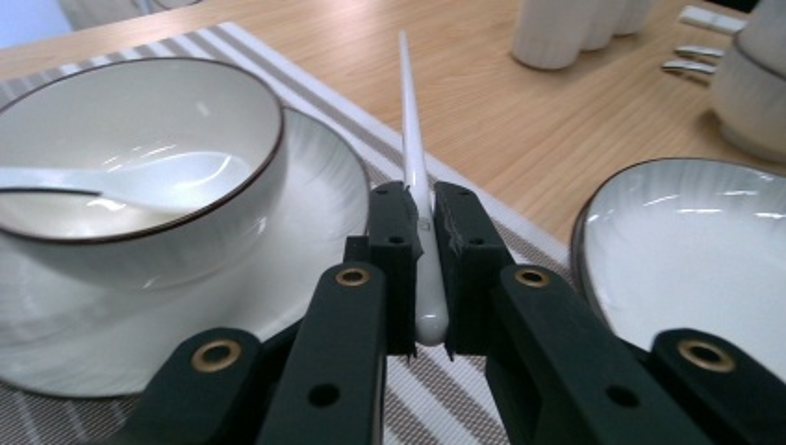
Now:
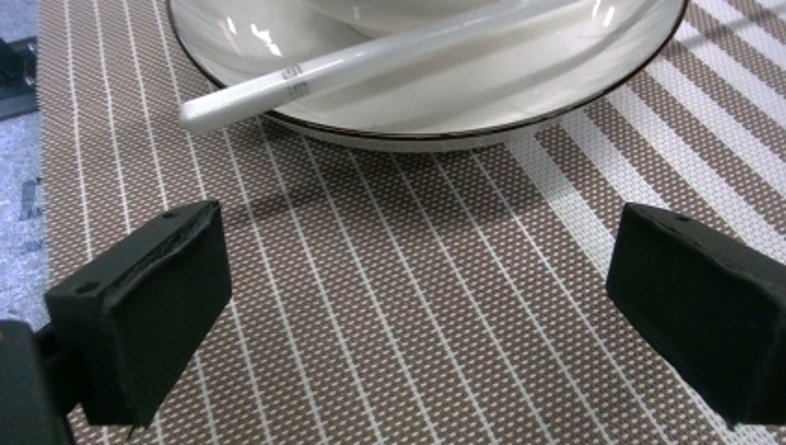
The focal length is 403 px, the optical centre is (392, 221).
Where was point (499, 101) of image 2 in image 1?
[265, 309]
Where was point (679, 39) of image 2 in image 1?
hidden
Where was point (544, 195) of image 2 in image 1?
hidden
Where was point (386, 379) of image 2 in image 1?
out of view
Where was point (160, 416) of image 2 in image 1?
out of view
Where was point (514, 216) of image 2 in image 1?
hidden
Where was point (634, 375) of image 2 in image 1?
out of view
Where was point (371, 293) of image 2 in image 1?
out of view
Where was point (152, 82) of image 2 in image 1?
out of view
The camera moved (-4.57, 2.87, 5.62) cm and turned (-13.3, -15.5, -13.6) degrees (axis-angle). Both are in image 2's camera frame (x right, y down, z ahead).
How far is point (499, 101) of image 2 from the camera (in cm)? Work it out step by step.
Match in image 1: (265, 309)
Lens distortion: small
Without the rotation = (265, 309) rotated by (13.3, 15.5, 13.6) degrees = (373, 195)
Shift in x = 373 - 499 = -126 px
Pixels from centre = 373 - 392 = -19 px
Depth = (focal length × move right - pixels from centre × move ahead) / shift = (403 × (-4.57) - (-19) × 5.62) / (-126) = (-1841.71 - (-106.78)) / (-126) = -1734.93 / (-126) = 13.8 cm
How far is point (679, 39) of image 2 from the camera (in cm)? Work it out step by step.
Match in image 1: hidden, so can't triangulate
Depth ≈ 16.1 cm
